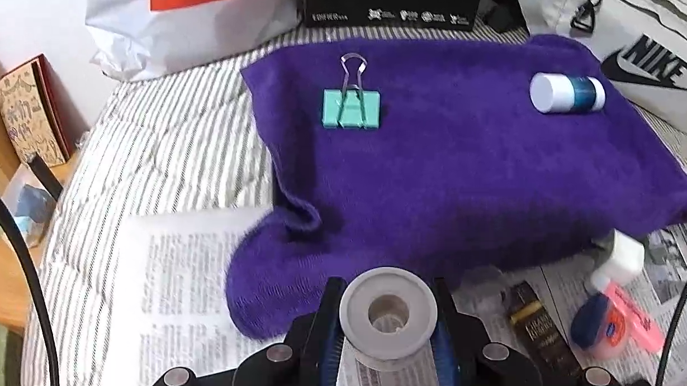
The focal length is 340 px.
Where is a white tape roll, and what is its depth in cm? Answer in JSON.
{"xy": [389, 310], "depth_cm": 10.1}
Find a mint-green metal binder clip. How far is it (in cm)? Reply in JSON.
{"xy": [351, 105], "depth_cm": 24.6}
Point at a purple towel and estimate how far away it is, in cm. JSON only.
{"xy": [463, 179], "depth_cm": 23.2}
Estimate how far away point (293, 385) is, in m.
0.07
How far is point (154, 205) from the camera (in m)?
0.20
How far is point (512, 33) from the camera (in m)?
0.41
